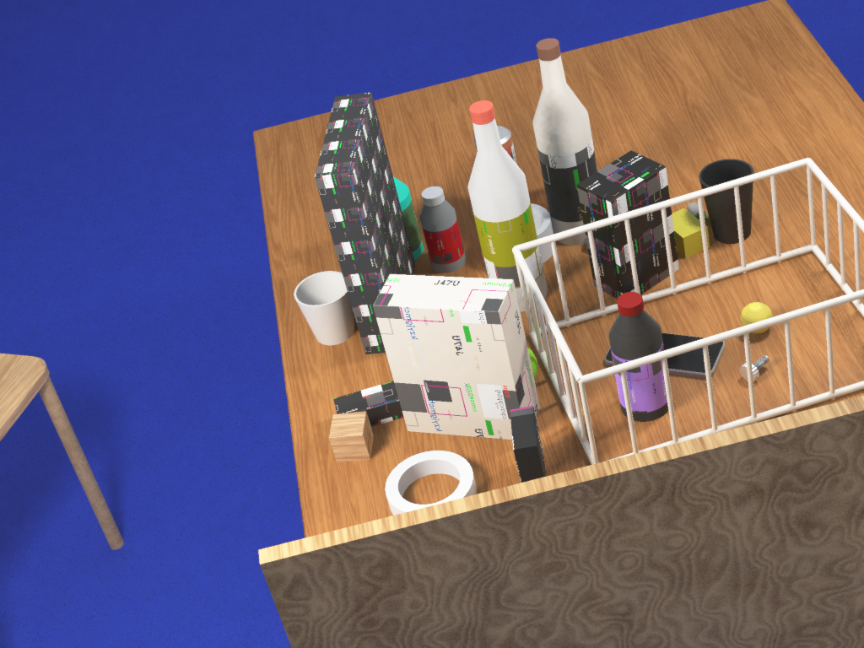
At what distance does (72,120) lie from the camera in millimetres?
4536

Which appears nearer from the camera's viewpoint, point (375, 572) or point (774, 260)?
point (375, 572)

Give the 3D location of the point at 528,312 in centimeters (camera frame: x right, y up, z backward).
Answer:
(12.6, 1.5, -209.1)

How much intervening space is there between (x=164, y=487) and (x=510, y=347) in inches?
59.67

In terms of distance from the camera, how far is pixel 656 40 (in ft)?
8.74

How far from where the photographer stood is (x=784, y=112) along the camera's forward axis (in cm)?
241.8

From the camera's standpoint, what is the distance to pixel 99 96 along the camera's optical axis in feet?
15.15

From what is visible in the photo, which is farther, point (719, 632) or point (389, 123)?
point (389, 123)

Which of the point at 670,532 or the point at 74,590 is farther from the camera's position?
the point at 74,590

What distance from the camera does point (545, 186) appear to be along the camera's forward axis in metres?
2.23

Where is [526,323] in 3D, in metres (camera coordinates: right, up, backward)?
(0.127, 0.001, -2.143)

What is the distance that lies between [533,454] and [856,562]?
1.241 feet

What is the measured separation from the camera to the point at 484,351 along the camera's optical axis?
1887 mm

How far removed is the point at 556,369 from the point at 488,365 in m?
0.11

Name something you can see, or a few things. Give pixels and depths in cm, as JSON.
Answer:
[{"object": "cup", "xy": [726, 199], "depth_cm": 213.5}, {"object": "block", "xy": [688, 233], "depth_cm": 217.0}]

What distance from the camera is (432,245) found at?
7.366 feet

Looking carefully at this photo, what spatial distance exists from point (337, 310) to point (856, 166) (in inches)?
30.16

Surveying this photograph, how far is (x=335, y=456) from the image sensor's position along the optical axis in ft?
6.54
